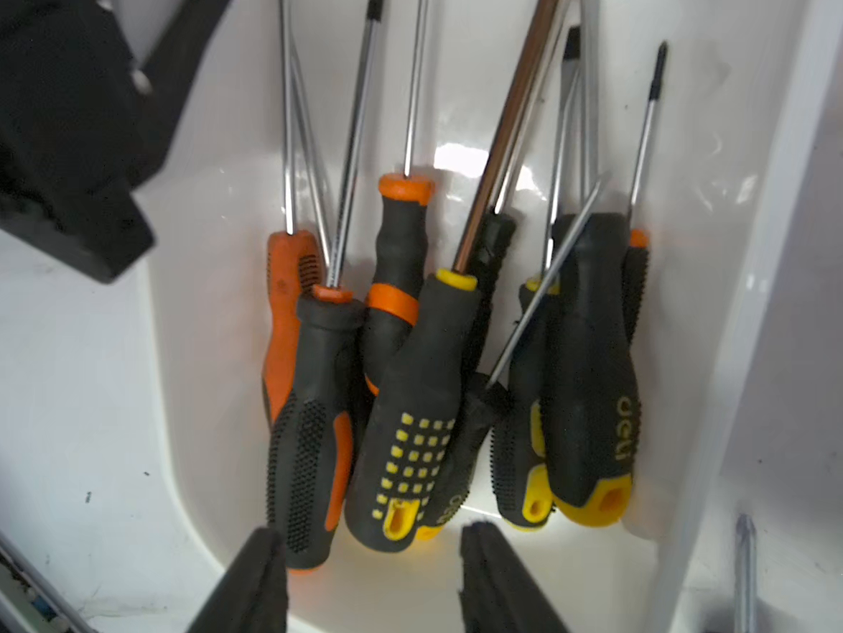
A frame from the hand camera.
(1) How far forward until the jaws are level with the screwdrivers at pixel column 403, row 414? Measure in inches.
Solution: 2.4 in from the fingertips.
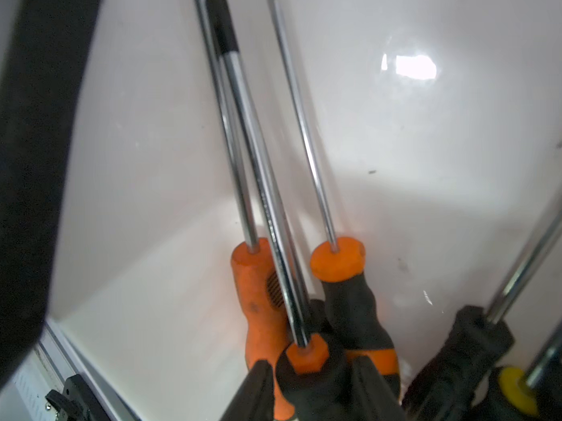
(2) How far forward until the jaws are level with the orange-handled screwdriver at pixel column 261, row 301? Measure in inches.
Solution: 0.5 in from the fingertips.
